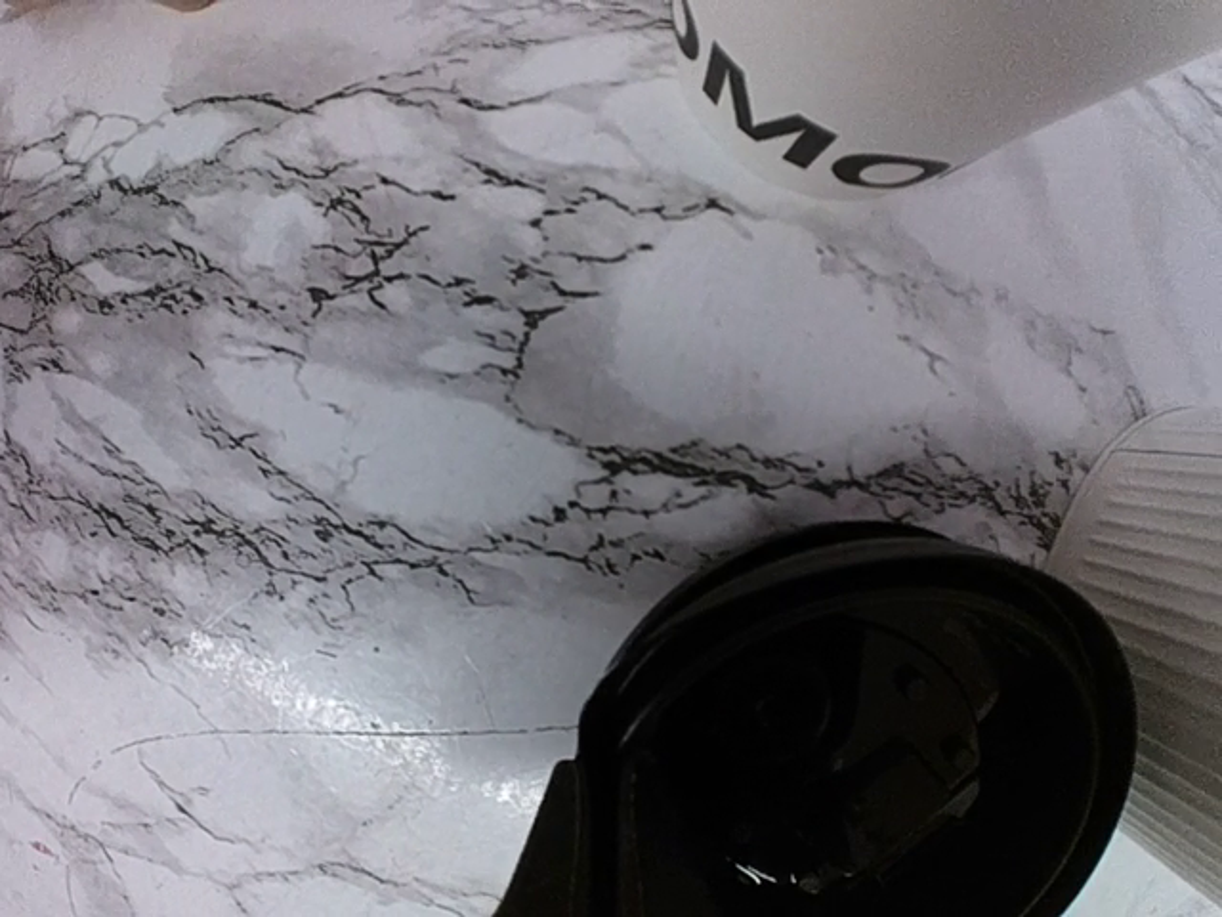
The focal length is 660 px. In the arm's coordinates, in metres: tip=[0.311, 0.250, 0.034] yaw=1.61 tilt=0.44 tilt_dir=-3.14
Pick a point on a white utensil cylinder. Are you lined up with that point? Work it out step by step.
White utensil cylinder: pixel (1138, 543)
Where the gripper would land: (598, 725)
Offset right in the picture ≈ 0.103 m
Offset up in the picture ≈ 0.034 m
Picture right, in the arm's axes = (cos(yaw), sin(yaw)) = (cos(1.61), sin(1.61)) = (-0.039, 0.999)
Picture up, in the arm's axes = (-sin(yaw), cos(yaw)) = (-0.999, -0.039)
Move = offset right × picture right + offset up × picture up = 0.103 × (-0.039, 0.999) + 0.034 × (-0.999, -0.039) = (-0.038, 0.102) m
Goal = tip + move = (0.311, 0.250) + (-0.038, 0.102) = (0.273, 0.352) m
Length of the move = √((-0.038)² + 0.102²) = 0.109 m
Lined up (within 0.02 m)? 0.109 ≥ 0.02, so no
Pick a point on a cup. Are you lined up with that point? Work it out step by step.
Cup: pixel (850, 100)
Where the gripper would land: (598, 725)
Offset right in the picture ≈ 0.033 m
Offset up in the picture ≈ 0.099 m
Picture right, in the arm's axes = (cos(yaw), sin(yaw)) = (cos(1.61), sin(1.61)) = (-0.039, 0.999)
Picture up, in the arm's axes = (-sin(yaw), cos(yaw)) = (-0.999, -0.039)
Move = offset right × picture right + offset up × picture up = 0.033 × (-0.039, 0.999) + 0.099 × (-0.999, -0.039) = (-0.100, 0.029) m
Goal = tip + move = (0.311, 0.250) + (-0.100, 0.029) = (0.211, 0.279) m
Length of the move = √((-0.100)² + 0.029²) = 0.104 m
Lined up (within 0.02 m)? 0.104 ≥ 0.02, so no
